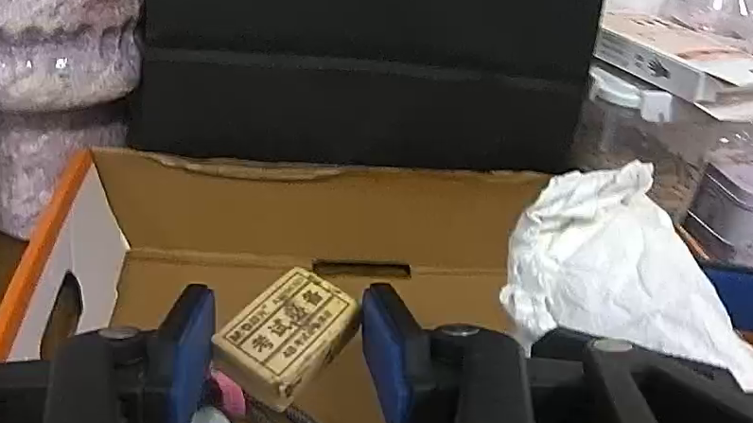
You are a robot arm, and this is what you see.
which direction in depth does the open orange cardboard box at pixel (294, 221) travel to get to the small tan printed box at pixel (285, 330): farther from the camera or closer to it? Closer
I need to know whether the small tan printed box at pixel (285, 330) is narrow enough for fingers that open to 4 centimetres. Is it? Yes
